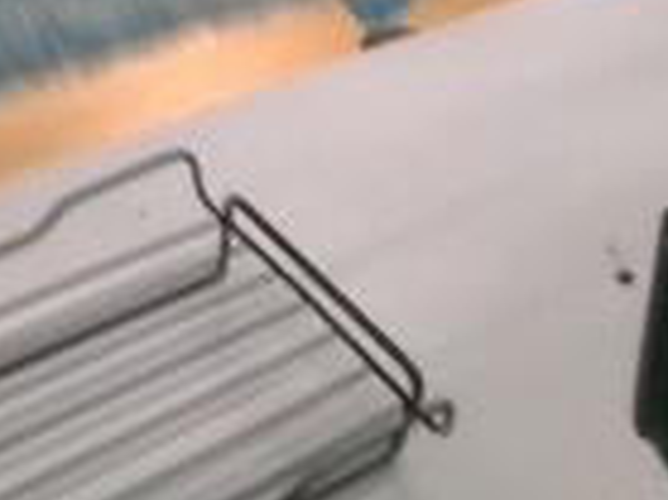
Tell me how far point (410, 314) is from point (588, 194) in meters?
0.123

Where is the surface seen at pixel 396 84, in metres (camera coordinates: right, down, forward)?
(0.030, -0.087, 0.557)

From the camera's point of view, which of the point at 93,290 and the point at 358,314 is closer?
the point at 358,314

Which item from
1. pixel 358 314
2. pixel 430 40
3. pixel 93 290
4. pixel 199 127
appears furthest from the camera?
pixel 430 40

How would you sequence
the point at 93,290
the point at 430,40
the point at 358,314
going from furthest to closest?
the point at 430,40, the point at 93,290, the point at 358,314

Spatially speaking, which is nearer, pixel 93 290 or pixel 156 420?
pixel 156 420

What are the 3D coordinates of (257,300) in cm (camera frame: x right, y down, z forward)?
(-3.3, 2.0, 43.1)

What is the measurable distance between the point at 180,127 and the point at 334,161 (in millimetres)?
76

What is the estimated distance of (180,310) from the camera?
421 millimetres

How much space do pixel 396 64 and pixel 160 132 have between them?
0.142 m

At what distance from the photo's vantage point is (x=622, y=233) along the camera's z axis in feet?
1.622

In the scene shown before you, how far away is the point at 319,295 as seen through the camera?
0.438m

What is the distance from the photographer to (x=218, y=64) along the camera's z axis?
0.580 metres

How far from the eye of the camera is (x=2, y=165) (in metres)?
0.494

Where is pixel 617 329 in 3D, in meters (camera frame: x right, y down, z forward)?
(0.110, 0.031, 0.449)

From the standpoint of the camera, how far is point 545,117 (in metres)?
0.551

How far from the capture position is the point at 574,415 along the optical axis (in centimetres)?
41.2

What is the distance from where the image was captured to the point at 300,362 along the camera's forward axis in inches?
16.13

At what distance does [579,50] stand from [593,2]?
0.057 metres

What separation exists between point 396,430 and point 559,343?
9.2 centimetres

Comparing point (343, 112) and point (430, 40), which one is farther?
point (430, 40)

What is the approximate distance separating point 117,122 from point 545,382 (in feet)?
0.814

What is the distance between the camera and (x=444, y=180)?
50.5 cm
